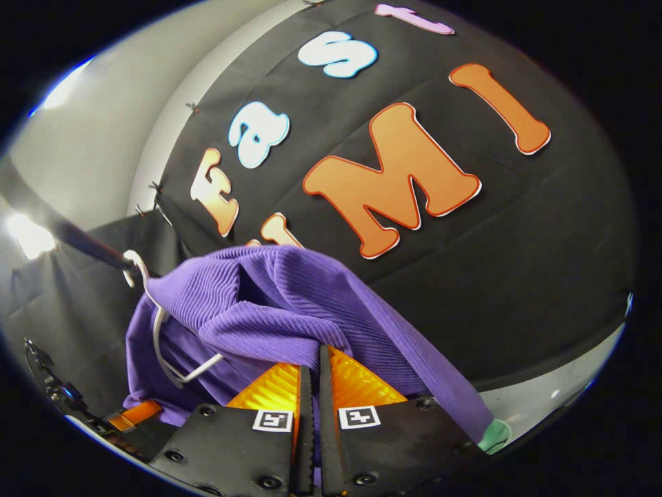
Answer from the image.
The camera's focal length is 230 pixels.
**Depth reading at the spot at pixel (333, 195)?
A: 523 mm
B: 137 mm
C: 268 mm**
A

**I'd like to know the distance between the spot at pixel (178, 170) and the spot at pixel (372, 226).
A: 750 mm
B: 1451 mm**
A

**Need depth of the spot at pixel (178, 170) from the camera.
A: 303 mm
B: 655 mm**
B

